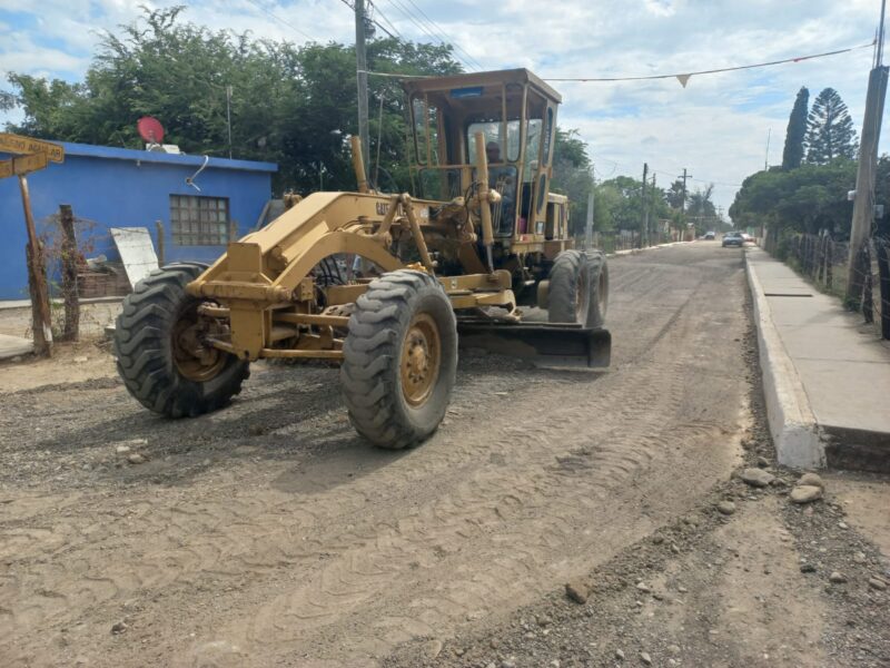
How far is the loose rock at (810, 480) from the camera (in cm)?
414.8
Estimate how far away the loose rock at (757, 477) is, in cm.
423.6
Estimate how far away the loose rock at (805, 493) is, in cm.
396.3
